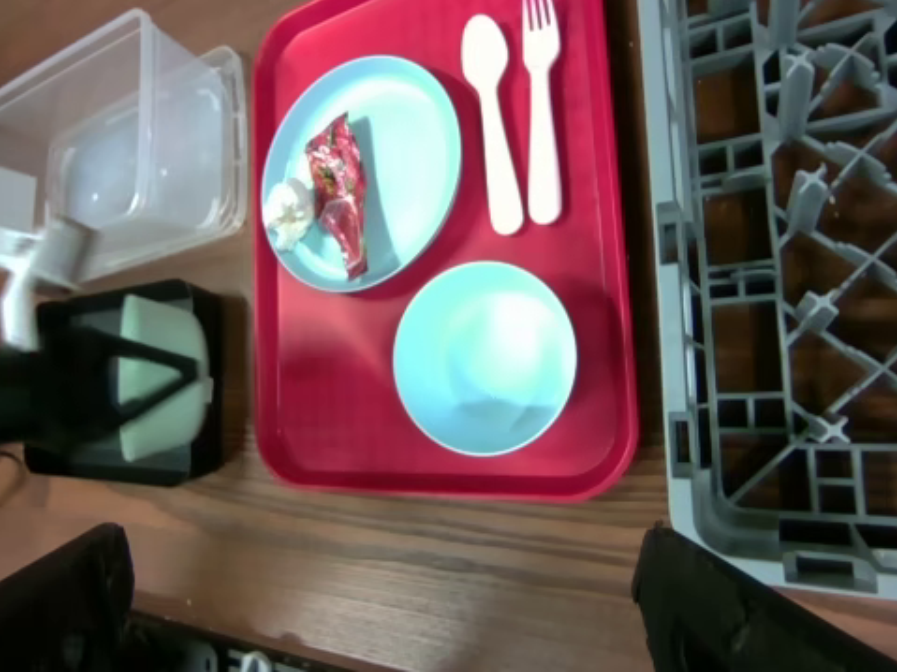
Along the image's vertical axis, the fork at pixel (542, 32) is displaced from the red wrapper at pixel (334, 150) in this direction: up.
For the red wrapper at pixel (334, 150) versus the spoon at pixel (484, 43) in the camera frame, the vertical direction is down.
Best lateral move for the gripper to clear the fork at pixel (542, 32): left.
The side of the image the fork at pixel (542, 32) must move toward to reach the red wrapper at pixel (334, 150) is the left.
